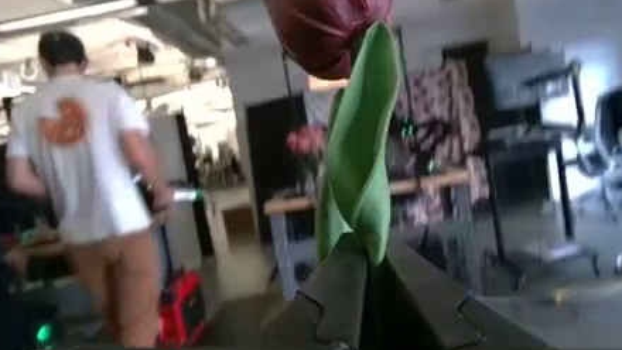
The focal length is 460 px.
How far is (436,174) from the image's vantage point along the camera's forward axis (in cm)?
268.9

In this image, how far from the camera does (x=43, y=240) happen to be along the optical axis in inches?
110.06

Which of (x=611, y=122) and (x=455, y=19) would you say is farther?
(x=455, y=19)

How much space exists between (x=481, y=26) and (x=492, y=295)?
2.965 meters

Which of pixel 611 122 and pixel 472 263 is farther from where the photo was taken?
pixel 611 122

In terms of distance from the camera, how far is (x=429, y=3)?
183.81 inches

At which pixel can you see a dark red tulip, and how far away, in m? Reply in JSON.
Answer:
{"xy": [325, 2], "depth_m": 0.103}

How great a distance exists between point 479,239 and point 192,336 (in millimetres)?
2014

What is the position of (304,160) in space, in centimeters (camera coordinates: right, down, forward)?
(-3.5, -9.0, 279.8)

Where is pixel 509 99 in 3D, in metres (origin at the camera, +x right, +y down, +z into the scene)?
(1.188, -0.451, 2.672)

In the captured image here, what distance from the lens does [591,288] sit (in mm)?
2604

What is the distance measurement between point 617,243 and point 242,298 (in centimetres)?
278.1

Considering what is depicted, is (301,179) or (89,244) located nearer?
(89,244)

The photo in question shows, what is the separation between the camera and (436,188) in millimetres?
2796

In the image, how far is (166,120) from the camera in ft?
15.352

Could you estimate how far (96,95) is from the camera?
179.1 cm

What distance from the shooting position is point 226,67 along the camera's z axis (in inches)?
200.36

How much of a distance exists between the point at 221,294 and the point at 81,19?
7.976ft
